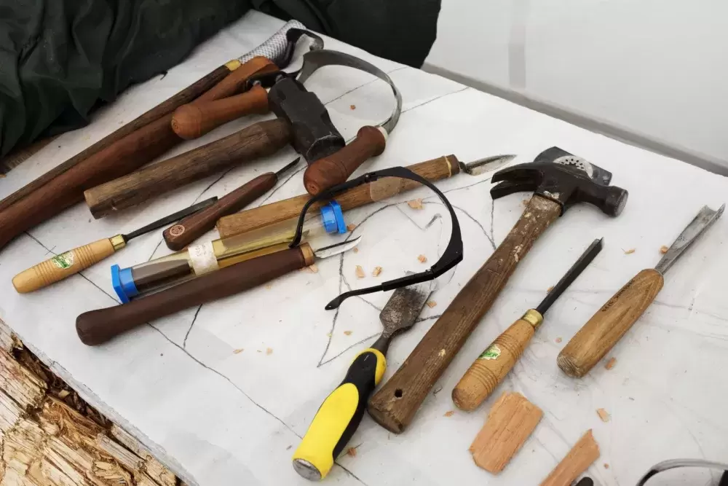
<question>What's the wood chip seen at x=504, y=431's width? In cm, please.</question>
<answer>3.9</answer>
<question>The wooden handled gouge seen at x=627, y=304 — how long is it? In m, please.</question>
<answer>0.211</answer>
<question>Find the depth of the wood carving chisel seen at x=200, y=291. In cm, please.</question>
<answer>81.9</answer>
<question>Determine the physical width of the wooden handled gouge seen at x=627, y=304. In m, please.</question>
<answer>0.030</answer>
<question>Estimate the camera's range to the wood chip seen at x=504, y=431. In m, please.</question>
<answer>0.732</answer>
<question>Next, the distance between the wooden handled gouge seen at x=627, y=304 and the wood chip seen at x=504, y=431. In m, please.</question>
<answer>0.164</answer>
